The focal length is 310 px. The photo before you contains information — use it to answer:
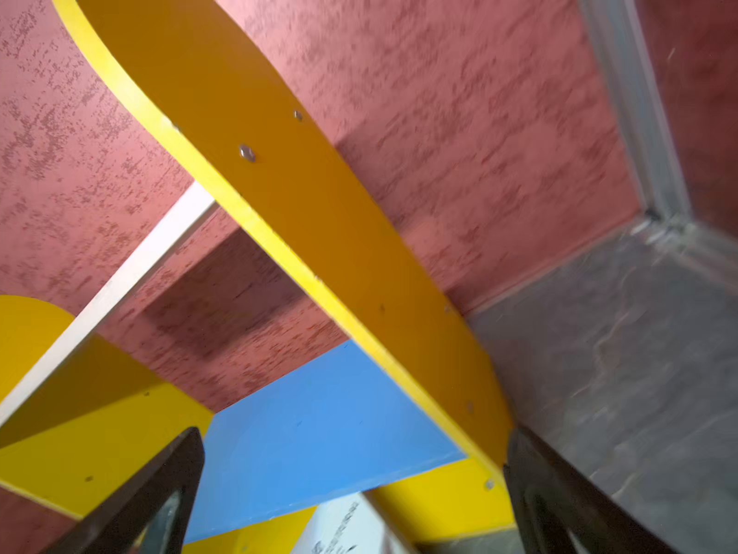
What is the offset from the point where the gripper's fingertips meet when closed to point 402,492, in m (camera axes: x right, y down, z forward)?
(0.048, 0.214, 0.320)

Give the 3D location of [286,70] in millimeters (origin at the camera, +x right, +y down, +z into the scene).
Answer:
(-107, -248, 391)

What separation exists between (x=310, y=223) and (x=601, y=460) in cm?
36.0

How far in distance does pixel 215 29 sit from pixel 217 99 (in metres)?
0.093

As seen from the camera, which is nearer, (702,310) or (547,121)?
(702,310)

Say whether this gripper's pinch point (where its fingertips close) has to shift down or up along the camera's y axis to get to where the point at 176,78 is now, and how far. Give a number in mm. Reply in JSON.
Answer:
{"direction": "up", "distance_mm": 145}

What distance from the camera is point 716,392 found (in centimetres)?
31.2

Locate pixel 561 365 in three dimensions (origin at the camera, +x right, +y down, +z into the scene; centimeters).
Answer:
(24.3, 10.4, 41.3)

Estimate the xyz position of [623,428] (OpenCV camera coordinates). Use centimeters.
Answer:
(25.6, 14.3, 33.4)

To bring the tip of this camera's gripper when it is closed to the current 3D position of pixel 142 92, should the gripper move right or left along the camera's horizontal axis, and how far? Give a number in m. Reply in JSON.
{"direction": "left", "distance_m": 0.093}

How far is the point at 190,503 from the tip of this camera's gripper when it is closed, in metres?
0.049

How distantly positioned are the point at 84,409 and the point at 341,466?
40.7 cm

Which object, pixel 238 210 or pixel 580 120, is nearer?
pixel 238 210

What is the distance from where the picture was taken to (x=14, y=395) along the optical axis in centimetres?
25.1

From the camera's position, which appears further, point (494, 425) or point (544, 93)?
point (544, 93)

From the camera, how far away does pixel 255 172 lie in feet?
0.573

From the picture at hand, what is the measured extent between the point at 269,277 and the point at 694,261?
1.936 feet

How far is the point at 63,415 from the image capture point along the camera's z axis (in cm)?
41.5

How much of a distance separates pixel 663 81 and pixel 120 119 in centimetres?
68.3

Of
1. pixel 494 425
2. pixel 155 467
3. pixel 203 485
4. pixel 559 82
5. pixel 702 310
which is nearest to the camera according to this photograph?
pixel 155 467

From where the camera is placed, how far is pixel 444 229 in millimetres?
510

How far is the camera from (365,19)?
14.65 inches

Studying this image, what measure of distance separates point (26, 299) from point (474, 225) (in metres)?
0.698

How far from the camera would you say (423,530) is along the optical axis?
0.374 metres

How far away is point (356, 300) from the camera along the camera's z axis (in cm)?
20.3

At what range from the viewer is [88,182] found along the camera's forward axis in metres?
0.443

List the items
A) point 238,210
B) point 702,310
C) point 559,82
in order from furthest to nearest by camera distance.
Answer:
point 559,82 → point 702,310 → point 238,210
